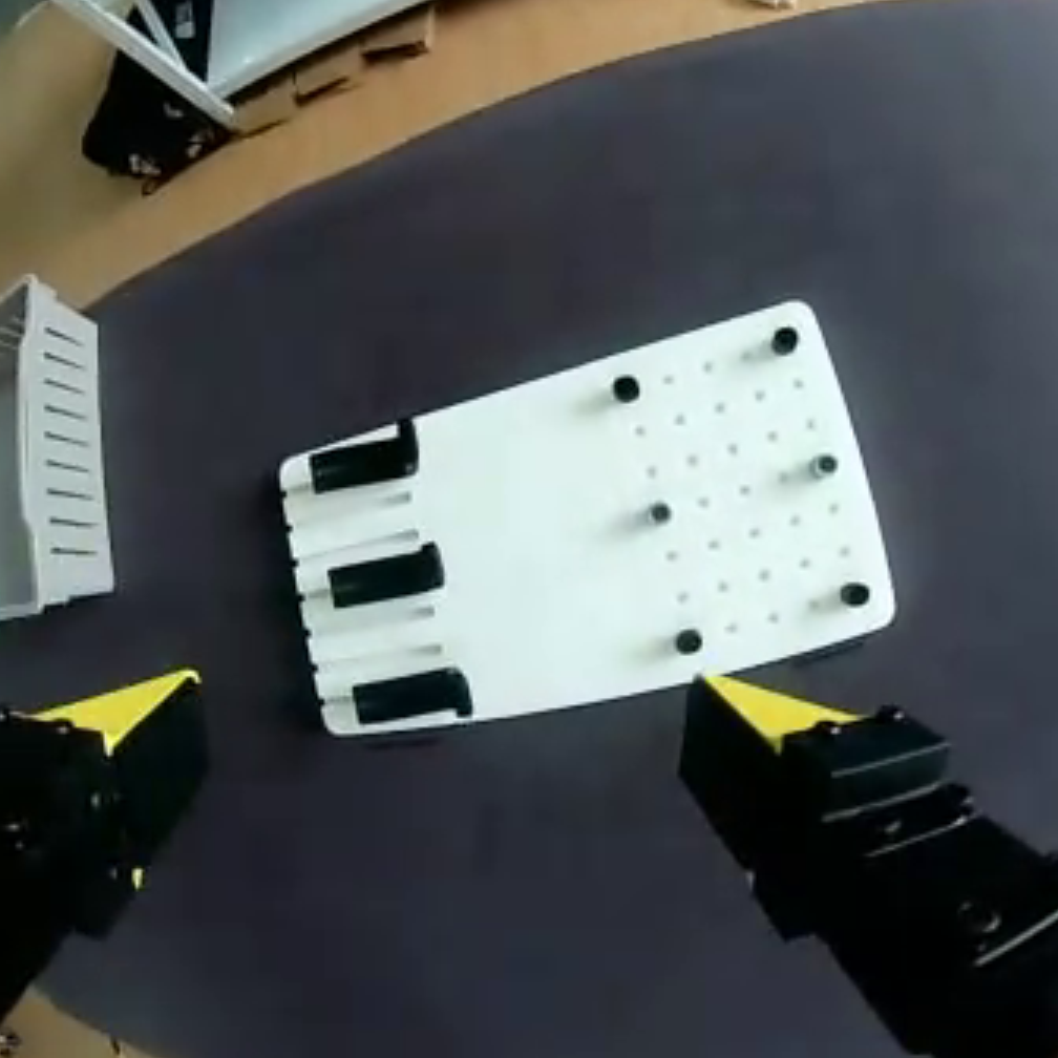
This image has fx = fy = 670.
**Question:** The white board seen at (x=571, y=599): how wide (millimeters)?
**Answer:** Looks like 156 mm.

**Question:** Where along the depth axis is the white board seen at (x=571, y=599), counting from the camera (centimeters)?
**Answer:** About 30.9 cm.

